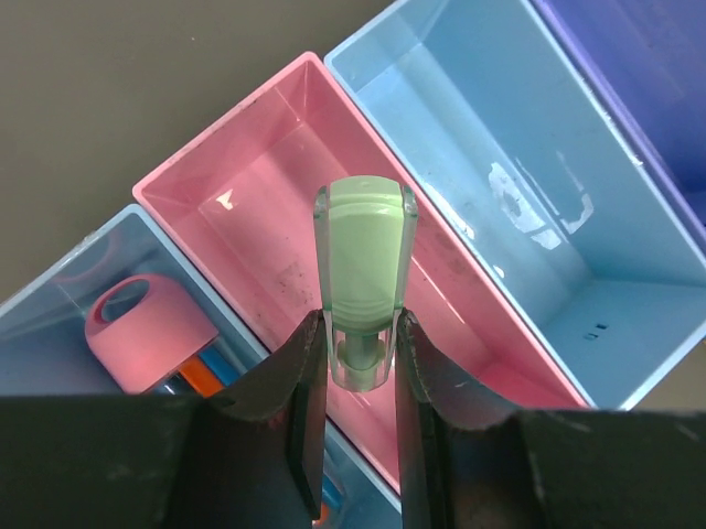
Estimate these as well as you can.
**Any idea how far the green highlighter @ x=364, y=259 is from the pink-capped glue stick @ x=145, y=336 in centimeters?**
approximately 9.9 cm

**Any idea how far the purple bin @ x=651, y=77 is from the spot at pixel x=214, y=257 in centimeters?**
approximately 22.9 cm

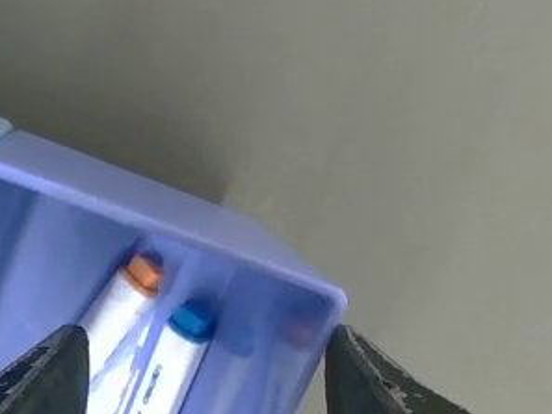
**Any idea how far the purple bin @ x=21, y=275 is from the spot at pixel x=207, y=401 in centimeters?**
approximately 6.6 cm

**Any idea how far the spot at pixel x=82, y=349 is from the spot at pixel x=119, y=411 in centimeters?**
approximately 8.9 cm

